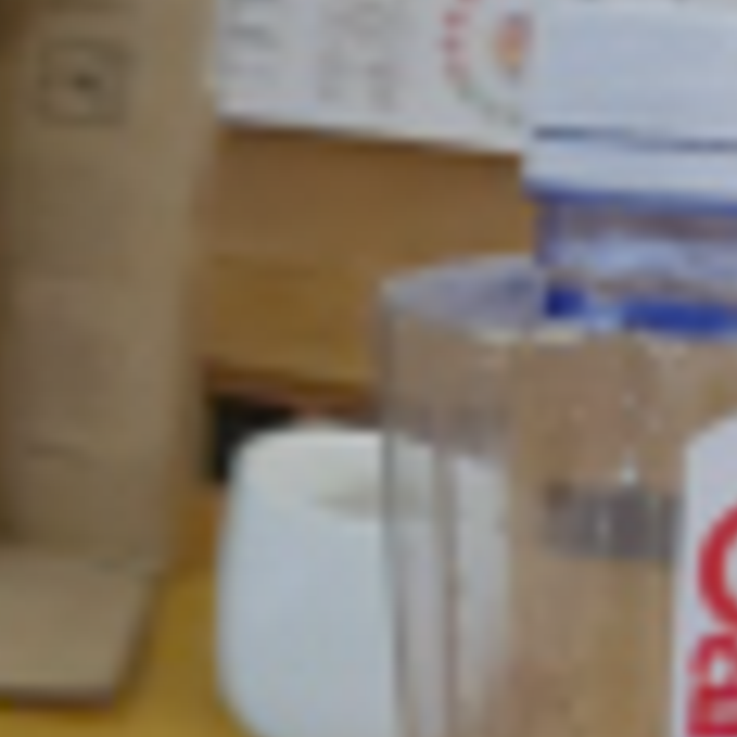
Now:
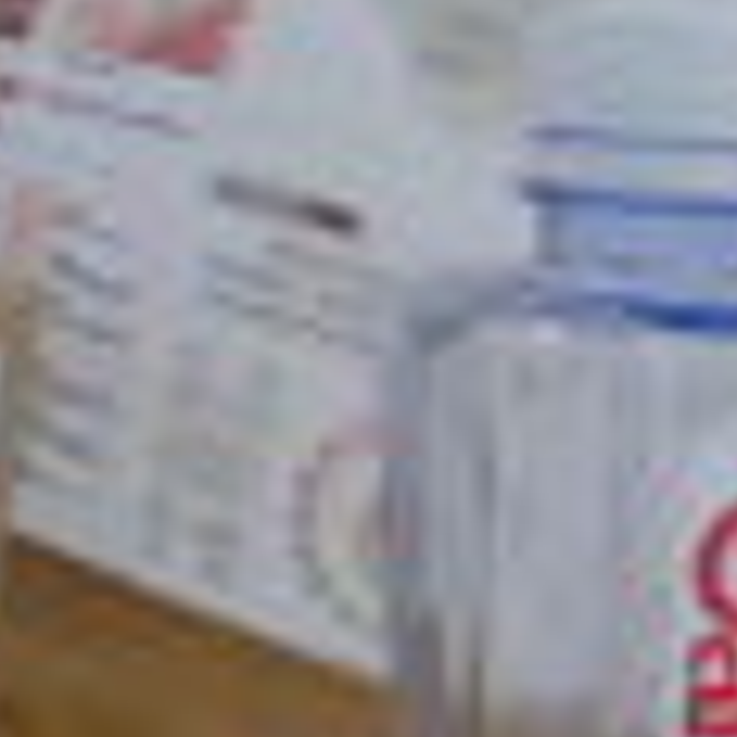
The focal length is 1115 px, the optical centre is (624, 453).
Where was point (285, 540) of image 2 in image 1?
[438, 63]
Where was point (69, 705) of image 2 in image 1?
[242, 278]
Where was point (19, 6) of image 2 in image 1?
out of view
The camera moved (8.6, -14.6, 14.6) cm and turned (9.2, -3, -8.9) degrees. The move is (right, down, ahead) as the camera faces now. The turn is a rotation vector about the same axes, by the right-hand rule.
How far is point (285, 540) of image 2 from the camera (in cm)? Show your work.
Match in image 1: (438, 63)
Lens distortion: too large to triangulate
Depth by eye ≈ 40.1 cm
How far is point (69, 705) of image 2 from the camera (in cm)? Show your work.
Match in image 1: (242, 278)
Lens distortion: too large to triangulate
Depth by eye ≈ 45.8 cm
